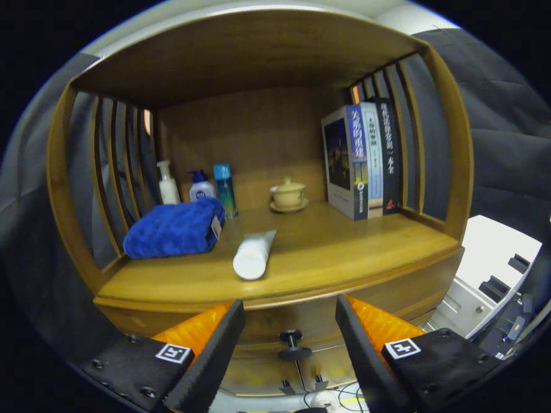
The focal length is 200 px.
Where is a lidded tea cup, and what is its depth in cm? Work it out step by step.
Location: (288, 195)
Opposite edges: (272, 195), (303, 195)
Span in the image = 303 - 272 = 31 px
Physical span ≈ 7.5 cm
Distance from the camera = focal length · physical span / span in the image = 200 · 7.5 / 31 = 48.4 cm
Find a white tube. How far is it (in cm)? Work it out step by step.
Location: (254, 255)
Opposite edges: (237, 248), (268, 257)
Span in the image = √((268 - 237)² + (257 - 248)²) = 32 px
Physical span ≈ 3.9 cm
Distance from the camera = focal length · physical span / span in the image = 200 · 3.9 / 32 = 24.4 cm
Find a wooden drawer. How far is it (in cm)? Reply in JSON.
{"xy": [282, 324], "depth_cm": 21.7}
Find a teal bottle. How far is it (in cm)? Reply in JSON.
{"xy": [224, 188], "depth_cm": 48.2}
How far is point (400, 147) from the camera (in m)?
0.34
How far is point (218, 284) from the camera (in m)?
0.24
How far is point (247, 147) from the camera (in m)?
0.51
